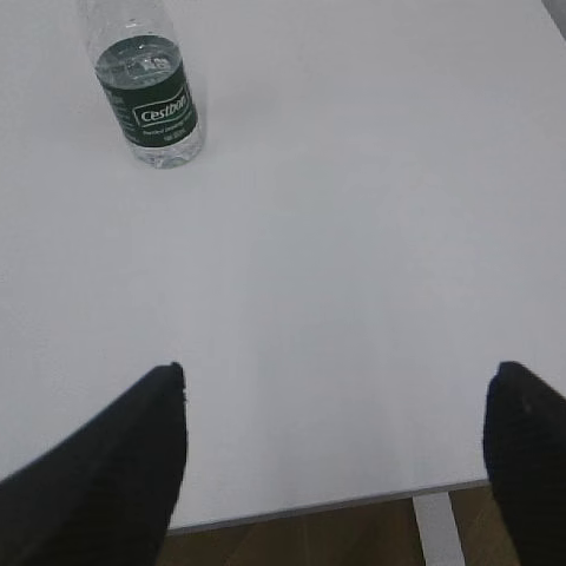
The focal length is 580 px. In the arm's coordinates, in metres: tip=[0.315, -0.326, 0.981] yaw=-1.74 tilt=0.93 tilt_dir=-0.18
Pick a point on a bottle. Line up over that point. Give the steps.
Bottle: at (149, 94)
Spot straight below the gripper: (320, 506)
Error right in the image: about -0.114 m
Error up in the image: about 0.252 m
Image right, in the arm's axes = (cos(yaw), sin(yaw)) = (cos(-1.74), sin(-1.74)) = (-0.168, -0.986)
Image up, in the arm's axes = (-sin(yaw), cos(yaw)) = (0.986, -0.168)
Move = error right * image right + error up * image up = -0.114 * (-0.168, -0.986) + 0.252 * (0.986, -0.168) = (0.268, 0.070) m
Goal = tip + move = (0.315, -0.326) + (0.268, 0.070) = (0.583, -0.256) m
Length of the move = sqrt(0.268^2 + 0.070^2) = 0.277 m
Lined up before the move (within 0.02 m)? 0.277 >= 0.02, so no
